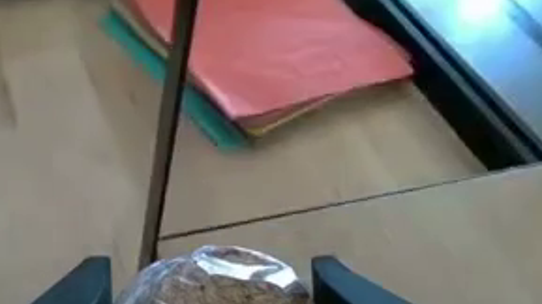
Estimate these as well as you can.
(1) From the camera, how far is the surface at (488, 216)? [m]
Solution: 0.258 meters
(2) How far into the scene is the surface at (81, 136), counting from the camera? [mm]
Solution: 292 millimeters
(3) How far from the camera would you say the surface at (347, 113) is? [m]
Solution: 0.351 meters
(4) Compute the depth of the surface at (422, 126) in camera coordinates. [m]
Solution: 0.359 meters
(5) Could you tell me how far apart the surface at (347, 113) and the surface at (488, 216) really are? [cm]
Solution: 11.3 centimeters
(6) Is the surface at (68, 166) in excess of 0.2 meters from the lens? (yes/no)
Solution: yes
